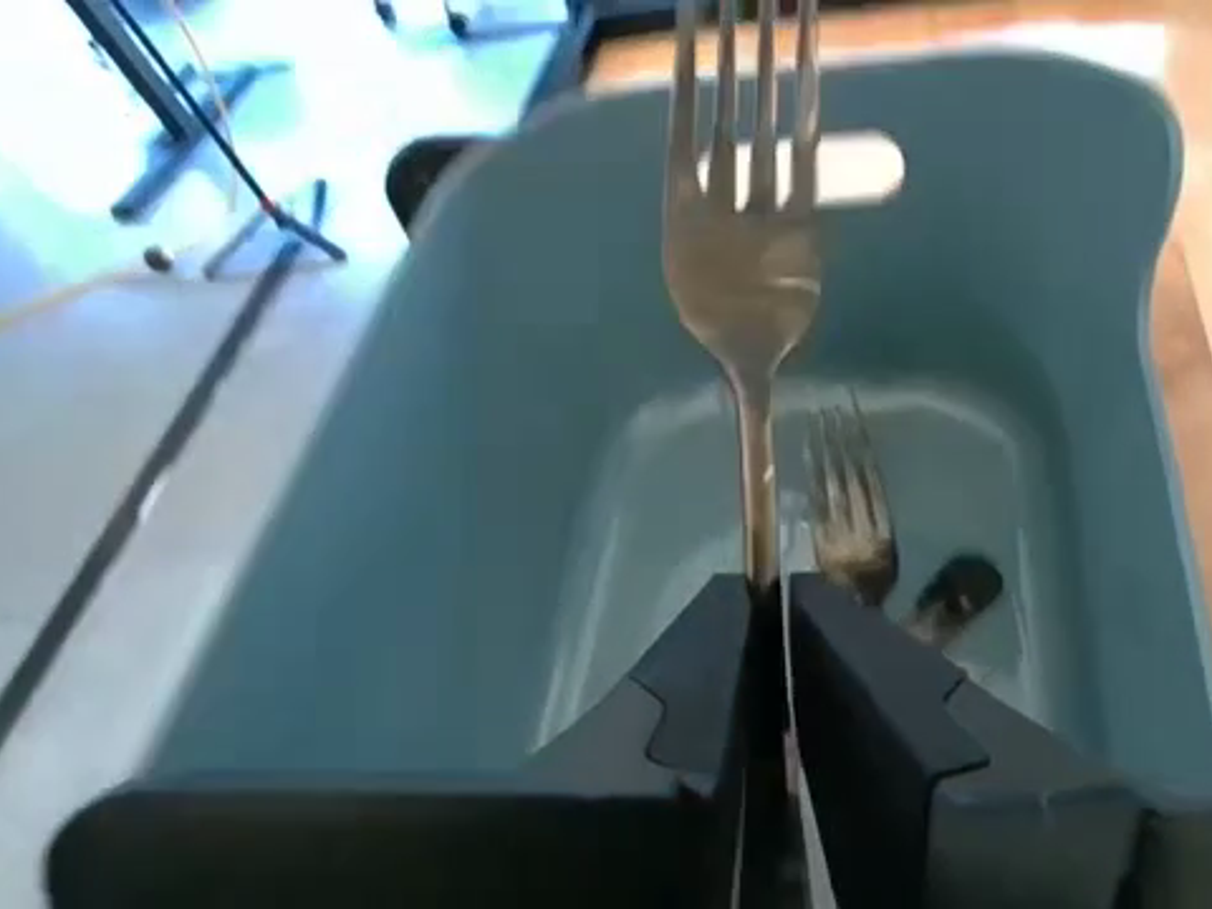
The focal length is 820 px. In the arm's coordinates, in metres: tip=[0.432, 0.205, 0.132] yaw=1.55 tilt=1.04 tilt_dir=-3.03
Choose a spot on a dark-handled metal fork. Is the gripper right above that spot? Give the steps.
Dark-handled metal fork: at (741, 205)
Going straight down, the gripper lands at: (841, 850)
Gap right in the image ≈ 0.004 m
Gap up in the image ≈ 0.040 m
Image right, in the arm's axes = (cos(yaw), sin(yaw)) = (cos(1.55), sin(1.55)) = (0.021, 1.000)
Image up, in the arm's axes = (-sin(yaw), cos(yaw)) = (-1.000, 0.021)
Move = gap right × image right + gap up × image up = 0.004 × (0.021, 1.000) + 0.040 × (-1.000, 0.021) = (-0.040, 0.005) m
Goal = tip + move = (0.432, 0.205) + (-0.040, 0.005) = (0.392, 0.210) m
Distance to move = √((-0.040)² + 0.005²) = 0.040 m
Lined up (within 0.02 m)? 0.040 ≥ 0.02, so no
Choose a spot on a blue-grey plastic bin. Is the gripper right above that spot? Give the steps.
Blue-grey plastic bin: at (377, 582)
Going straight down, the gripper lands at: (841, 850)
Gap right in the image ≈ -0.091 m
Gap up in the image ≈ 0.039 m
Image right, in the arm's axes = (cos(yaw), sin(yaw)) = (cos(1.55), sin(1.55)) = (0.021, 1.000)
Image up, in the arm's axes = (-sin(yaw), cos(yaw)) = (-1.000, 0.021)
Move = gap right × image right + gap up × image up = -0.091 × (0.021, 1.000) + 0.039 × (-1.000, 0.021) = (-0.041, -0.090) m
Goal = tip + move = (0.432, 0.205) + (-0.041, -0.090) = (0.391, 0.115) m
Distance to move = √((-0.041)² + (-0.090)²) = 0.099 m
Lined up (within 0.02 m)? 0.099 ≥ 0.02, so no
